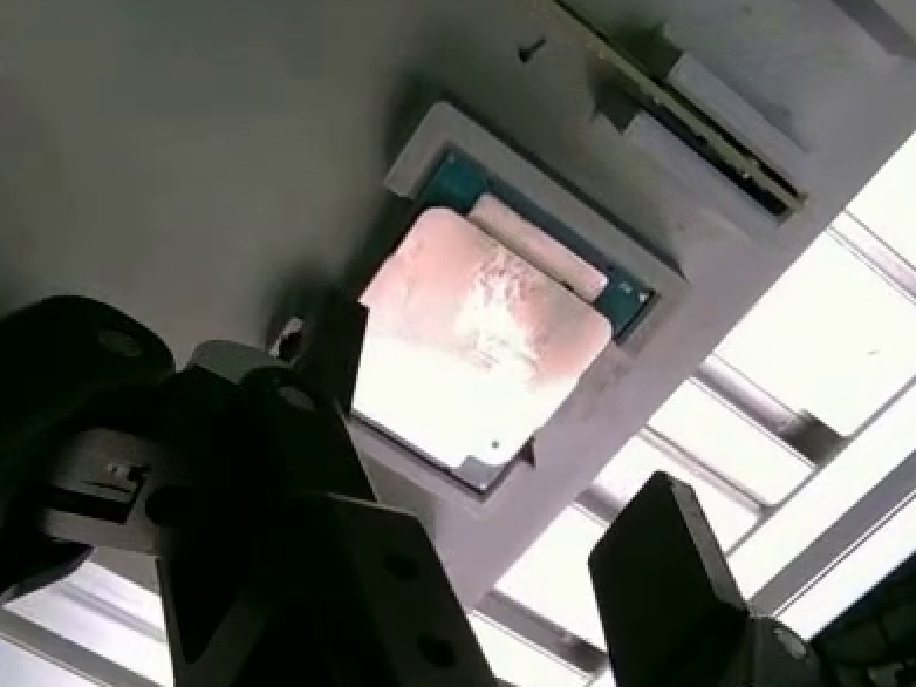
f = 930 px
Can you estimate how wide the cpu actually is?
4.3 cm
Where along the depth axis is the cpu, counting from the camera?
17.1 cm
